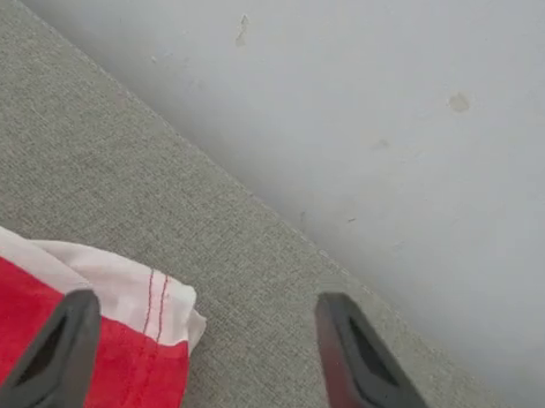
Seen from the camera, the point at (x=144, y=312) lies at a depth of 21 centimetres.
Measured point to point, the point at (x=144, y=312) and the point at (x=284, y=213) are 21 centimetres apart.
The camera depth at the point at (x=543, y=30) is 25 centimetres.
The distance between the lens and the point at (x=336, y=199) is 38 centimetres.
